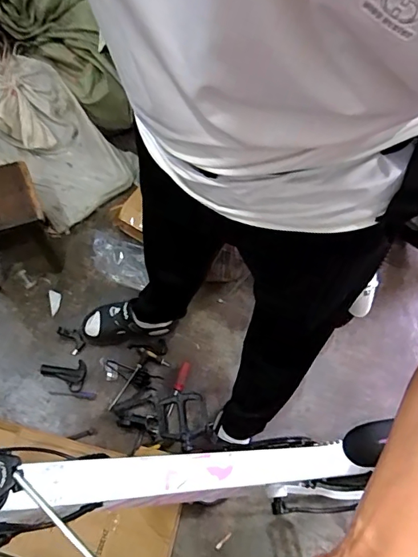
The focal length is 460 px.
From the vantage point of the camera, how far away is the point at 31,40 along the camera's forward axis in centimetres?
165.6

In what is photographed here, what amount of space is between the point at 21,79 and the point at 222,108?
1.480 meters

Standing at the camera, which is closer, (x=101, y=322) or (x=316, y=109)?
(x=316, y=109)

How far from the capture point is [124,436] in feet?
3.827

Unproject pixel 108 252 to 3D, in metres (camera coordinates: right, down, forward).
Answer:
(-0.327, -0.075, 1.466)

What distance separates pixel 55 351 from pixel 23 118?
73.3 centimetres

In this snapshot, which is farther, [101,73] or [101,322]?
[101,73]

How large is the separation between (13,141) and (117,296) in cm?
58.4

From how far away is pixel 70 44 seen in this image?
161.8 centimetres

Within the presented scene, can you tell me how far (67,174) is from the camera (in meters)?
1.582

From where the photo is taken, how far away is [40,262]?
1.432 meters

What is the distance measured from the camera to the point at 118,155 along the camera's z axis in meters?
1.644

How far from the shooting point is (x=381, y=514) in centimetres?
29.6

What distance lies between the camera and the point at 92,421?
1.189m

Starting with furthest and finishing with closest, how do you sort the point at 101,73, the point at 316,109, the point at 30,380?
the point at 101,73, the point at 30,380, the point at 316,109

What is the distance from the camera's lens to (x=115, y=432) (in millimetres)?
1172

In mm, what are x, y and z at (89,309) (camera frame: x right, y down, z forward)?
(-368, 102, 1381)

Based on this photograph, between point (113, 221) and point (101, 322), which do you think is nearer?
point (101, 322)

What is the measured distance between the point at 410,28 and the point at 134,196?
1345mm

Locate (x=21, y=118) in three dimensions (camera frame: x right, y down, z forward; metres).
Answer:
(-0.585, -0.487, 1.448)

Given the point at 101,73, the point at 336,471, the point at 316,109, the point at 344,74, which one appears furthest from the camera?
the point at 101,73

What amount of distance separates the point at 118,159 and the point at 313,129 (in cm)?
140.6

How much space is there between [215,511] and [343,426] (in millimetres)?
433
